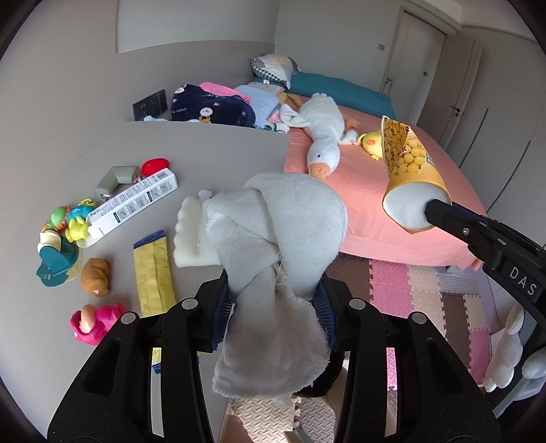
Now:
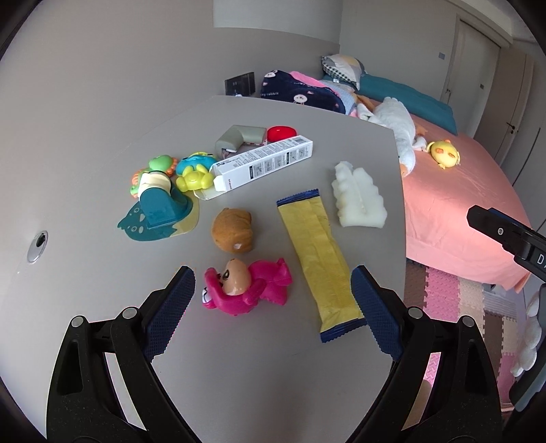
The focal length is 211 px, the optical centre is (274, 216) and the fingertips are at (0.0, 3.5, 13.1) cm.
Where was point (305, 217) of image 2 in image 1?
[146, 262]
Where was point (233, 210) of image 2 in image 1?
[94, 260]
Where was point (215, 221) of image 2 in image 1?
[81, 272]
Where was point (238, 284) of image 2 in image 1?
[86, 325]
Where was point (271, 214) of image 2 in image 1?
[128, 257]
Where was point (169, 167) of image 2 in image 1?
[62, 219]
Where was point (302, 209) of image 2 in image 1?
[146, 253]
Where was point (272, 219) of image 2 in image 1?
[128, 263]
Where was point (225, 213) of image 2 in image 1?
[87, 264]
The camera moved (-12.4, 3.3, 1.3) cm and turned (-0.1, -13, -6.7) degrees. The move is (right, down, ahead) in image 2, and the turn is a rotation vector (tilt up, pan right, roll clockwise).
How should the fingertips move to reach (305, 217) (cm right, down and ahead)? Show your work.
In image 1: (146, 262)
Lens distortion: too large to triangulate
Depth by eye ≈ 20.3 cm
Right of the camera = (x - centre x) * depth / focal length = (305 - 274) * 20.3 / 211 = 3.0 cm
Down from the camera = (y - centre y) * depth / focal length = (217 - 216) * 20.3 / 211 = 0.1 cm
From the fingertips = (right, down, depth) - fingertips = (3.0, 0.1, 20.3) - (0.0, 3.5, 13.1) = (3.0, -3.4, 7.2) cm
Would closing now pinch that exact spot? no
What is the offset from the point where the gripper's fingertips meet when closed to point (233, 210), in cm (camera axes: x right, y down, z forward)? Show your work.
In image 1: (94, 260)
Lens distortion: too large to triangulate
Depth by eye ≈ 19.0 cm
Right of the camera = (x - centre x) * depth / focal length = (233 - 274) * 19.0 / 211 = -3.7 cm
Down from the camera = (y - centre y) * depth / focal length = (210 - 216) * 19.0 / 211 = -0.5 cm
From the fingertips = (right, down, depth) - fingertips = (-3.7, -0.5, 19.0) - (0.0, 3.5, 13.1) = (-3.7, -4.0, 5.9) cm
Would closing now pinch that exact spot? no
